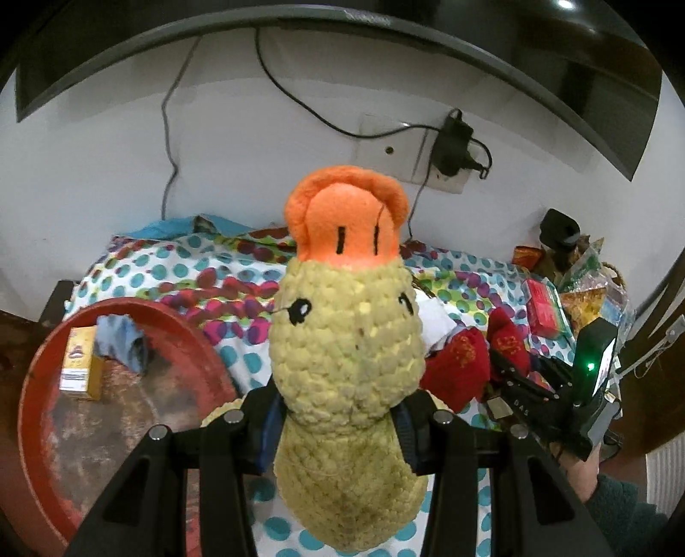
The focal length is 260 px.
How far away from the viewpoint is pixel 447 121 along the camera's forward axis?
257mm

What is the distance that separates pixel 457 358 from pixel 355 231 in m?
0.20

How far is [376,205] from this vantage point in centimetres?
7.7

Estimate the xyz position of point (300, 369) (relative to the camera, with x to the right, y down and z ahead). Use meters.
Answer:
(-0.012, 0.024, 0.082)

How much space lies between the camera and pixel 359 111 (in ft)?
0.87

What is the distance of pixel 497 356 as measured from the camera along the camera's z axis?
0.26m

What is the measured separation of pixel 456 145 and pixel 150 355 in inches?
17.21

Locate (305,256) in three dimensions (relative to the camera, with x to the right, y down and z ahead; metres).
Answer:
(-0.011, -0.013, 0.086)

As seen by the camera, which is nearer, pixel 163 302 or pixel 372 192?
pixel 372 192

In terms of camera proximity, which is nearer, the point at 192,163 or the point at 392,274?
the point at 392,274

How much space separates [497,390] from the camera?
0.24 m

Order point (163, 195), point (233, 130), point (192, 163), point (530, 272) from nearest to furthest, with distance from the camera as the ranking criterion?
point (233, 130)
point (192, 163)
point (163, 195)
point (530, 272)

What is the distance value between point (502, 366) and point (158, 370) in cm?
37.6

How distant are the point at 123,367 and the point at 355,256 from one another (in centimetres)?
30.9

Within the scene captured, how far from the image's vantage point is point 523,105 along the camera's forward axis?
0.23 m

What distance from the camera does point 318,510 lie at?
0.09 metres

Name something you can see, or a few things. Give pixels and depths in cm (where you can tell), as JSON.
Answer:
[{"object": "yellow box", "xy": [79, 364]}, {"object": "red basin", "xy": [39, 386]}, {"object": "knitted duck", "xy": [347, 364], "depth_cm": 7.8}]

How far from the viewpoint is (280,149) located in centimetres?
30.0
